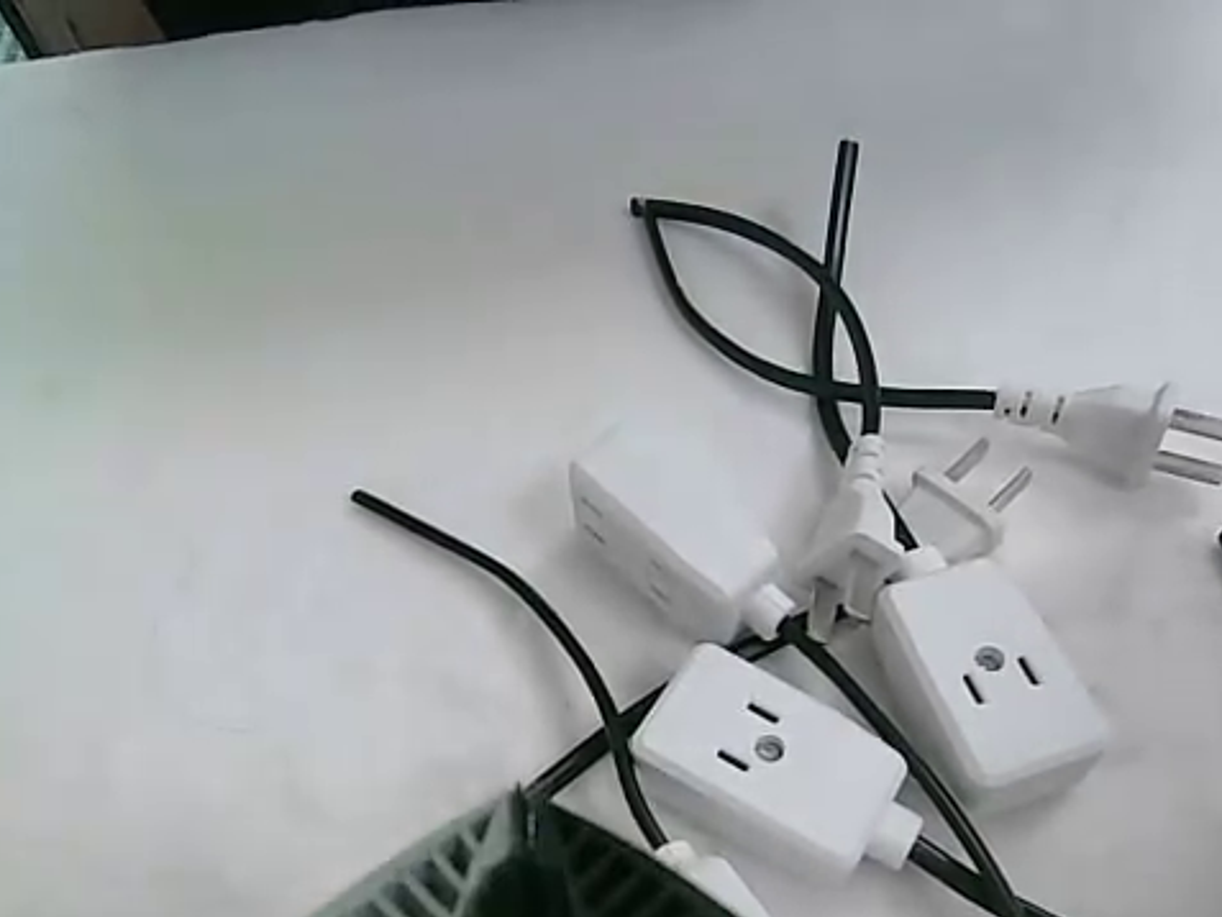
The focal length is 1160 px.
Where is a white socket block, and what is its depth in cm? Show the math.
Pixel: (774, 769)
Endpoints: (657, 707), (907, 848)
Span in the image = √((907 - 657)² + (848 - 707)²) = 287 px
Real span ≈ 5.0 cm
Depth = focal length × real span / span in the image = 1160 × 5.0 / 287 = 20.2 cm
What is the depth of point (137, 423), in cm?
26.6
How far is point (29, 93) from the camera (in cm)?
31.2
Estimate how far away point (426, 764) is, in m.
0.227
